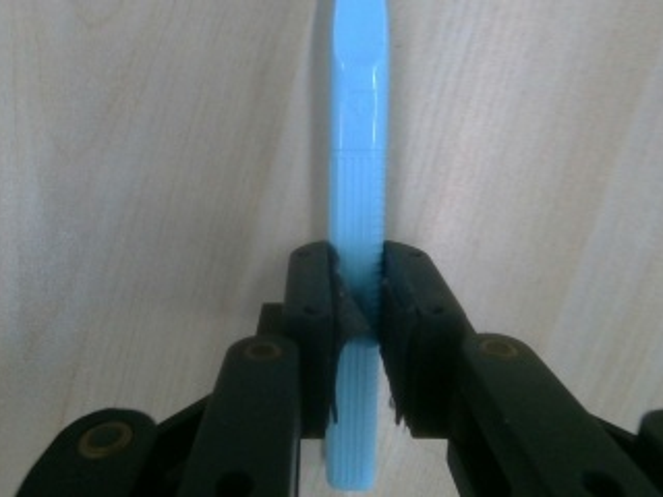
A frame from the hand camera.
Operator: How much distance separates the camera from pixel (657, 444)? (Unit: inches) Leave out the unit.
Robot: 2.2
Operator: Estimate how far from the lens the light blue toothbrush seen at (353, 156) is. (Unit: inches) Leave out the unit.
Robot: 3.4
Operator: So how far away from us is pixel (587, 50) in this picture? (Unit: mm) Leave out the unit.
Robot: 108
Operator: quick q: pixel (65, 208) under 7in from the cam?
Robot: Yes.
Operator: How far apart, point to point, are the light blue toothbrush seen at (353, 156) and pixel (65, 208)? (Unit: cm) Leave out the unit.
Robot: 7.4
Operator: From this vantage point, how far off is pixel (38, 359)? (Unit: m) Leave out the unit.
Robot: 0.118
